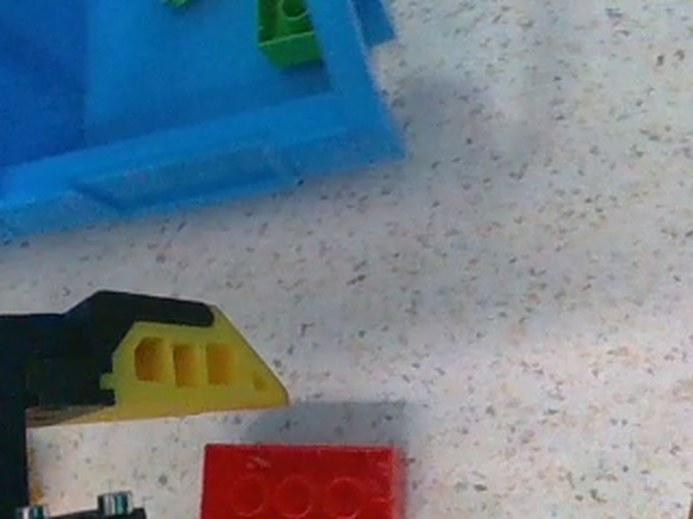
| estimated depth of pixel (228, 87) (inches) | 13.4 |
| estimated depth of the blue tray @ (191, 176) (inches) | 11.4 |
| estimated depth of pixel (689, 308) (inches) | 10.8 |
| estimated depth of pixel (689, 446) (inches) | 10.4 |
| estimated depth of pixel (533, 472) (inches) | 10.8 |
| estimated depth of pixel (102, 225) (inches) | 13.6 |
